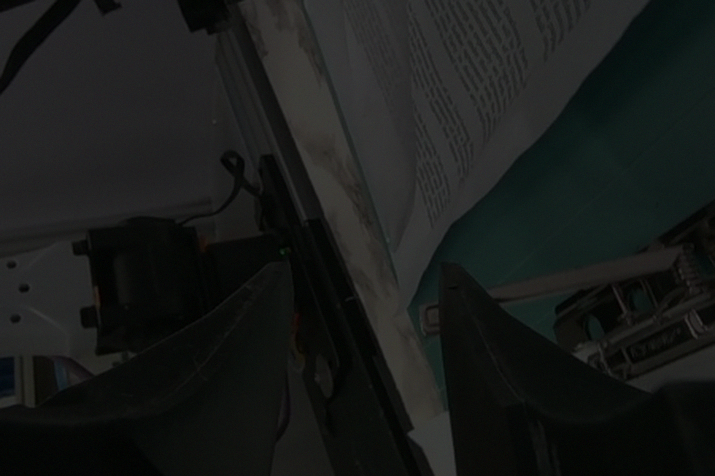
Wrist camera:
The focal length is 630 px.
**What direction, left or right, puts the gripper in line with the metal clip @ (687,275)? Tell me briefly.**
Relative to the gripper, the metal clip @ (687,275) is on the right.

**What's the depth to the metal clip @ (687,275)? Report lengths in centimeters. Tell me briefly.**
In camera coordinates, the metal clip @ (687,275) has a depth of 15.2 centimeters.

